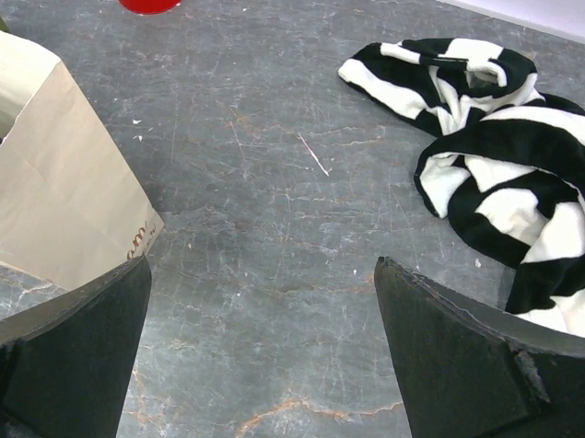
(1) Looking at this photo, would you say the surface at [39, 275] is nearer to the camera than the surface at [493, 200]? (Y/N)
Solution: Y
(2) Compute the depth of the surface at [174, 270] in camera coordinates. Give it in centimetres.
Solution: 44.2cm
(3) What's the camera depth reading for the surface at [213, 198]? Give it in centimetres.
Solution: 47.3cm
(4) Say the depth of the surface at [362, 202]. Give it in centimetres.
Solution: 48.6cm
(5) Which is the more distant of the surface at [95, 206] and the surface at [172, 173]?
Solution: the surface at [172, 173]
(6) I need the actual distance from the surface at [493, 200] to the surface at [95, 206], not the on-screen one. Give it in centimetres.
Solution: 40.6cm
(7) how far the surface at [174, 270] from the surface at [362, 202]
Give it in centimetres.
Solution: 23.4cm
